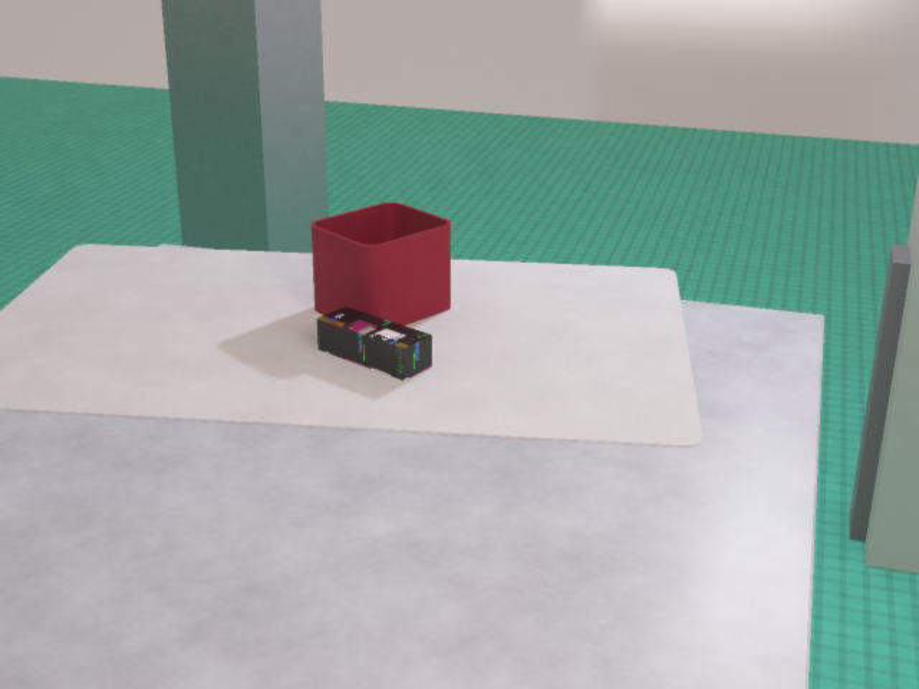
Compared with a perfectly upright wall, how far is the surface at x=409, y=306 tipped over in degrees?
Around 0 deg.

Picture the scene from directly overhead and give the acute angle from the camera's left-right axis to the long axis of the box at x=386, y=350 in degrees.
Around 39 deg.

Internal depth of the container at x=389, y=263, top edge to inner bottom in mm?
Around 86mm.

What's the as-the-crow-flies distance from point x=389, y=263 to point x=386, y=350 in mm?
Around 111mm.

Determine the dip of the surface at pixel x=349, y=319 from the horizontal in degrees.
Around 1 deg.

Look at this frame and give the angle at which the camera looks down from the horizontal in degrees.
Around 24 deg.

